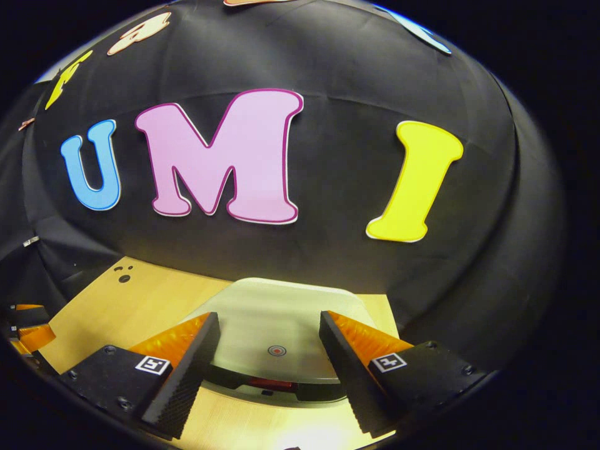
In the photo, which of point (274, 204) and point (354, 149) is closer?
point (354, 149)

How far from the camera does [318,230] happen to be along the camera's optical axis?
1.396ft

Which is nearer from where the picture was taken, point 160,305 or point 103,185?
point 103,185

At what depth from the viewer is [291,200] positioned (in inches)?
15.05

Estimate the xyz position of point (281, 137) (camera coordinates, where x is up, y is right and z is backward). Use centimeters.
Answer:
(16.7, -2.6, -31.0)

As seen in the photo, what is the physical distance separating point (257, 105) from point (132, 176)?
1.148 ft

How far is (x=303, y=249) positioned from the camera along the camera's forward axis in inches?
18.31

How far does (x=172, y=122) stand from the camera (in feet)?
0.917

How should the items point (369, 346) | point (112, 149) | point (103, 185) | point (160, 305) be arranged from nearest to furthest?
point (369, 346) → point (112, 149) → point (103, 185) → point (160, 305)

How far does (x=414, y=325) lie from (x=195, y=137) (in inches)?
37.20

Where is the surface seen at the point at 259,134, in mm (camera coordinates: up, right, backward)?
(175, -62, -305)

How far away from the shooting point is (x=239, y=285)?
0.846 feet

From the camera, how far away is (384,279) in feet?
1.725

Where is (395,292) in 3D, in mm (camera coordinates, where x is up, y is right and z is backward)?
(-240, 321, -565)

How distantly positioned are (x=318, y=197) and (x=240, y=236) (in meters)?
0.209

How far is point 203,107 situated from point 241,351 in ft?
1.331

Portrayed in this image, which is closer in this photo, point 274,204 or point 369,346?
point 369,346

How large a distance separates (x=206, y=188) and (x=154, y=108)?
238mm

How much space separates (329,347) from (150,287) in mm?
694

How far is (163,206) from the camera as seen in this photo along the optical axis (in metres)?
0.397

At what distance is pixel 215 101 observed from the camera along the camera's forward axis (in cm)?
26.7

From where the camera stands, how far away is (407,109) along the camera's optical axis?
262 millimetres

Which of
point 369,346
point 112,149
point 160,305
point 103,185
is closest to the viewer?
point 369,346
